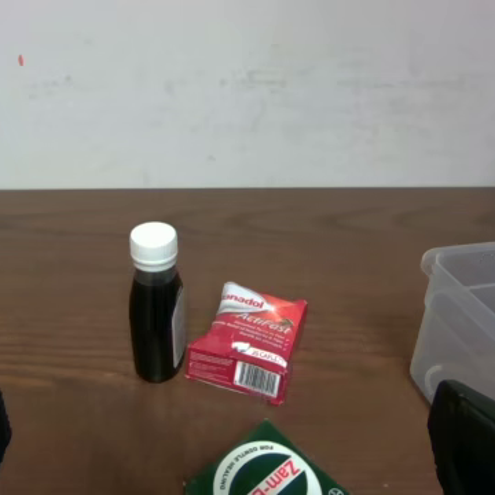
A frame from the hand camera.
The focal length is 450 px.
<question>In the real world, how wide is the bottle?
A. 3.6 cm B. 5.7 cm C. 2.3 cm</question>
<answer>A.</answer>
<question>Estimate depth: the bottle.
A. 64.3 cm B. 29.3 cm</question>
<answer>B.</answer>
